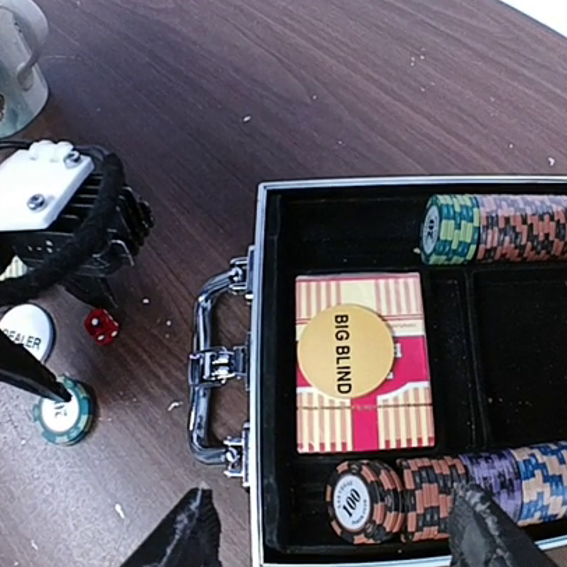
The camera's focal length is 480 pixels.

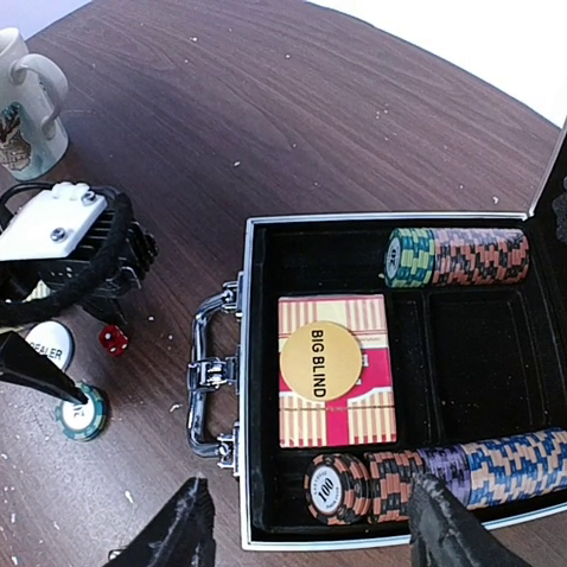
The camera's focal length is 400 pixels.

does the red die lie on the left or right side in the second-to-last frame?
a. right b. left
b. left
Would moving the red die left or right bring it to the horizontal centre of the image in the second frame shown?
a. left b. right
b. right
